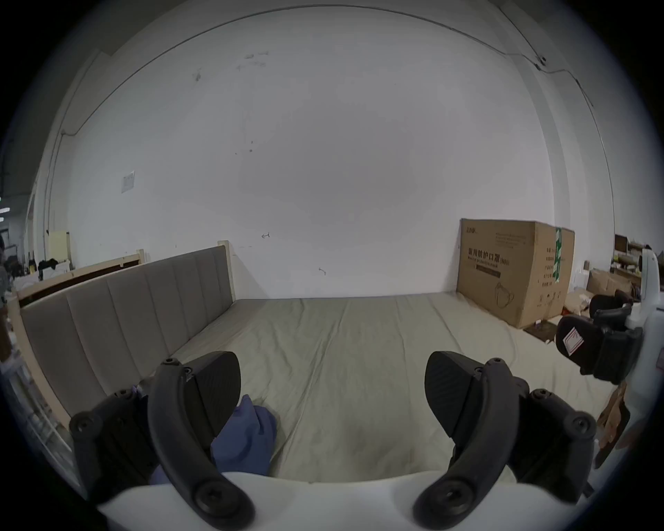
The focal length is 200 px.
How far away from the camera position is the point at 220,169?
3.331 ft

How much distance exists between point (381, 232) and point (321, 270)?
422 millimetres

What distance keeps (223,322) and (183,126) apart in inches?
56.08

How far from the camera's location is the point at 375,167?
3.396 feet

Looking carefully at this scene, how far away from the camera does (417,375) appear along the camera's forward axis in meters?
0.485

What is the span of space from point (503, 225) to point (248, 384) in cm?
125.6

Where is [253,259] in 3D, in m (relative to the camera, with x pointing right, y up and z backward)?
(-0.478, 0.043, -1.137)

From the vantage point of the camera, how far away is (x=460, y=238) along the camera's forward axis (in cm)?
113.1

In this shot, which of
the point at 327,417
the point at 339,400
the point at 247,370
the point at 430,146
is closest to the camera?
the point at 327,417

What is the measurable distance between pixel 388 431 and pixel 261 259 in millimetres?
1063

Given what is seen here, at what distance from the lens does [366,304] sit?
105.3 cm

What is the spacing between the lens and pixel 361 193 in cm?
107.0

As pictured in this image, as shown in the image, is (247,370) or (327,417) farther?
(247,370)

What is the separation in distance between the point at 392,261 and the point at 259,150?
1.055 m

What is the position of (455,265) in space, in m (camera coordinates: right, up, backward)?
(0.835, 0.005, -1.167)

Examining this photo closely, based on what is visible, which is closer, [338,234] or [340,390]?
[340,390]

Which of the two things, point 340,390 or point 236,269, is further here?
point 236,269

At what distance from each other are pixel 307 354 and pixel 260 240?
29.65 inches

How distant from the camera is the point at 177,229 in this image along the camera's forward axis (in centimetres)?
107.9

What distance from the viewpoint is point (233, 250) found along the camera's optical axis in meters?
1.121

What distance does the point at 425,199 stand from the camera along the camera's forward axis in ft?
3.533

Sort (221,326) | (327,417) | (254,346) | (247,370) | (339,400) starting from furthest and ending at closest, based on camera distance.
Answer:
(221,326) > (254,346) > (247,370) > (339,400) > (327,417)

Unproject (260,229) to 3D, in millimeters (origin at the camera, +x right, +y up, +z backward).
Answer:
(-421, 217, -1102)
